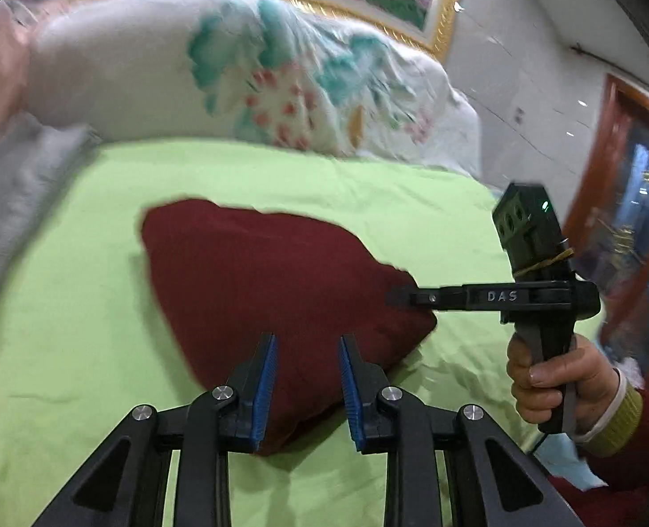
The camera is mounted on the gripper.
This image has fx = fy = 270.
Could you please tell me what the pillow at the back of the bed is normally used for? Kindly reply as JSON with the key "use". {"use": "supporting the head while resting or sleeping"}
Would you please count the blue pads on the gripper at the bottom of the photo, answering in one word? Two
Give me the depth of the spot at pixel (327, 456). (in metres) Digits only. 0.172
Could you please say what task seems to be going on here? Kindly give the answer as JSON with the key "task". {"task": "handling a dark red cloth item on a bed with grippers"}
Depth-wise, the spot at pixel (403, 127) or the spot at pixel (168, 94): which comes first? spot at pixel (168, 94)
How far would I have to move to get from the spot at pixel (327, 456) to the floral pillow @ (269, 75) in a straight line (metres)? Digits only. 0.674
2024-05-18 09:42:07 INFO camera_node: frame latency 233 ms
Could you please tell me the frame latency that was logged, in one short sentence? The logged frame latency was 233 ms.
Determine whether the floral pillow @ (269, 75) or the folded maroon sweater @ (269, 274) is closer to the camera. folded maroon sweater
